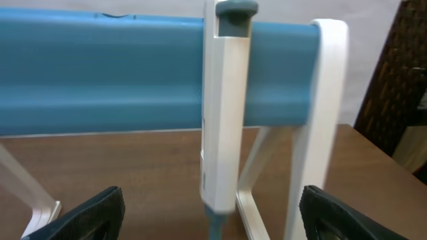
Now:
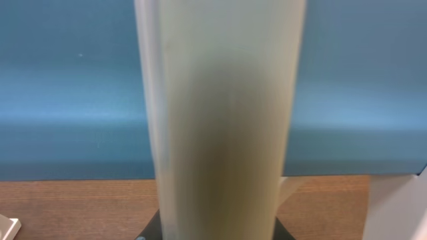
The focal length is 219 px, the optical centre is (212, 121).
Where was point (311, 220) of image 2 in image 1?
[286, 188]
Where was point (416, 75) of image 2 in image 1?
[295, 75]
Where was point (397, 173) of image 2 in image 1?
[296, 120]
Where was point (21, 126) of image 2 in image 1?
[130, 105]
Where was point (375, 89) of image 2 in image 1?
[278, 82]
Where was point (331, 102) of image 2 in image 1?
[260, 88]
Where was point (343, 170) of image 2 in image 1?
[271, 120]
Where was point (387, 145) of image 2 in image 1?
[288, 107]
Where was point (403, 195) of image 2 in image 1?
[301, 132]
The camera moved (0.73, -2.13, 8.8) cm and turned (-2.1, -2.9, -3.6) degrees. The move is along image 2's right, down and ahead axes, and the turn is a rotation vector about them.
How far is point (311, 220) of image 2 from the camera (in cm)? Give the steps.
Match in image 1: (286, 188)
Lens distortion: small
Corrected for the turn = (286, 188) rotated by (2.1, 2.9, 3.6) degrees = (294, 185)
Shift in y = 185 - 220 = -35 px
Pixels from centre = 185 - 121 = 64 px
Depth = (focal length · move down - pixels from centre · move ahead) / shift = (219 · (-2.13) - 64 · 8.8) / (-35) = (-466.47 - 563.2) / (-35) = -1029.67 / (-35) = 29.4 cm
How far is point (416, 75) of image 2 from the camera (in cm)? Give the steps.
Match in image 1: (295, 75)
Lens distortion: small
Corrected for the turn = (295, 75) rotated by (2.1, 2.9, 3.6) degrees = (312, 71)
Shift in x = 312 - 416 = -104 px
Pixels from centre = 312 - 212 = 100 px
Depth = (focal length · move right - pixels from centre · move ahead) / shift = (219 · 0.73 - 100 · 8.8) / (-104) = (159.87 - 880) / (-104) = -720.13 / (-104) = 6.9 cm
